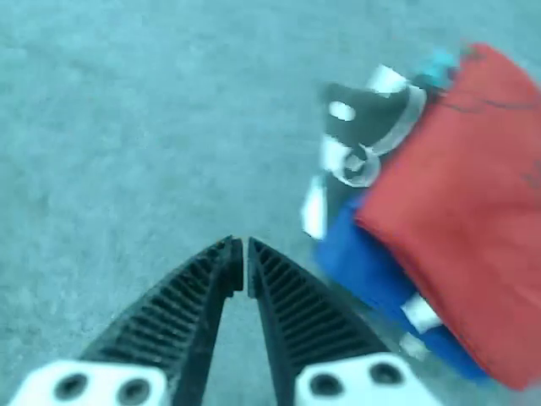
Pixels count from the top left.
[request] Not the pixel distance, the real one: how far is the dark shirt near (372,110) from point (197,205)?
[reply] Roughly 13.9 centimeters in a straight line.
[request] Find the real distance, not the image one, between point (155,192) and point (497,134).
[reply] I'd say 22.8 centimeters.
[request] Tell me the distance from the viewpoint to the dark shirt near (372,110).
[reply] Around 25.2 centimeters.
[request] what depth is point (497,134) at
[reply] Around 23.5 centimeters.
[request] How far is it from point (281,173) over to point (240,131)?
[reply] 4.4 centimeters or so.
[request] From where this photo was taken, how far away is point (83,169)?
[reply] It's 26.2 centimeters away.
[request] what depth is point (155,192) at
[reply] About 27.1 centimeters.
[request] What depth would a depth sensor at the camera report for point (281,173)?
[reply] 29.1 centimeters.
